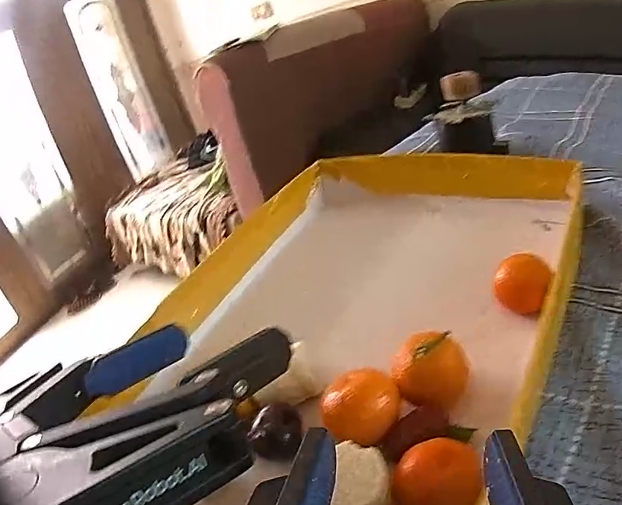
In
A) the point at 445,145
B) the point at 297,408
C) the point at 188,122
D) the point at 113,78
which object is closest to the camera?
the point at 297,408

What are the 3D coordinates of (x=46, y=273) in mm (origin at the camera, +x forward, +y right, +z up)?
(2617, -1681, -70)

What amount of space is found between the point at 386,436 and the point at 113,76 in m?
3.21

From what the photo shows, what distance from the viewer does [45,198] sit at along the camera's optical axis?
2.61 metres

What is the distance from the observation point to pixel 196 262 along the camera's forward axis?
6.270 feet

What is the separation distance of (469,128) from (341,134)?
1.12m

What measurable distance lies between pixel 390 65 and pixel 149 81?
2037mm

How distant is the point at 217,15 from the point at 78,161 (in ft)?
4.00

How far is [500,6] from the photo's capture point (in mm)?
1386

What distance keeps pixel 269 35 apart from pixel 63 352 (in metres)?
1.80

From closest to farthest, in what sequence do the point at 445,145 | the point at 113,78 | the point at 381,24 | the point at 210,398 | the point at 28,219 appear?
1. the point at 210,398
2. the point at 445,145
3. the point at 381,24
4. the point at 28,219
5. the point at 113,78

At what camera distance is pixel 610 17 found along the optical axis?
110.2 cm

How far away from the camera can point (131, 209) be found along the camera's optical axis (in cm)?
228.3

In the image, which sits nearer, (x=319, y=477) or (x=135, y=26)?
(x=319, y=477)

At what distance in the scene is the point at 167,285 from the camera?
7.563 feet

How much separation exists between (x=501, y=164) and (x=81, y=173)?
9.663 ft

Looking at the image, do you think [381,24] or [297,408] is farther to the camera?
[381,24]

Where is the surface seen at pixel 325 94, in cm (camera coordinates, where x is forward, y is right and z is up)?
(144.0, 2.9, 50.6)

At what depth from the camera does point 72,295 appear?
2.74m

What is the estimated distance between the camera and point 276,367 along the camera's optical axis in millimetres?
173

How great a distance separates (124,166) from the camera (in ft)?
9.68

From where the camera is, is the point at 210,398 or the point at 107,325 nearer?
the point at 210,398

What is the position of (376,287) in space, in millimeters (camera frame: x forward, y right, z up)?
(303, 42, -23)
